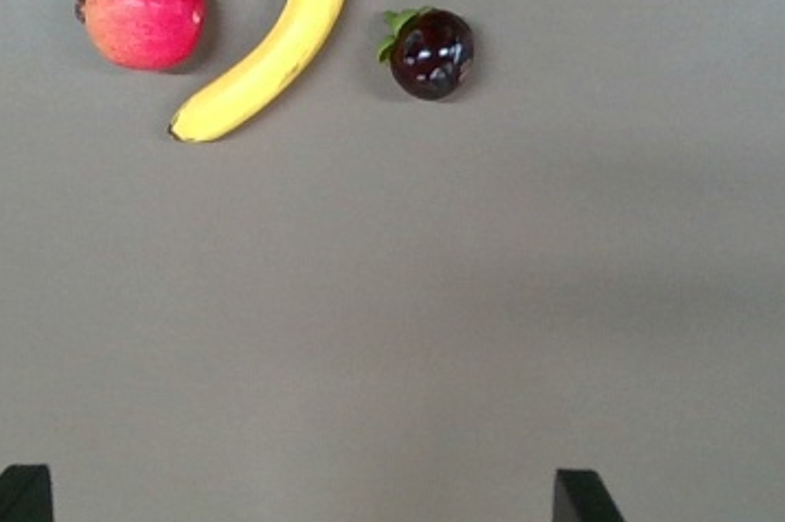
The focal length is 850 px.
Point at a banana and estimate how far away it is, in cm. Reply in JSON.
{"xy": [264, 73], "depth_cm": 58.7}
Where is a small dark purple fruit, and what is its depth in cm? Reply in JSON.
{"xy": [428, 51], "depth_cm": 56.6}
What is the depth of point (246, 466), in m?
0.683
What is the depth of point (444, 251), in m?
0.642
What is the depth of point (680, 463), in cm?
66.3
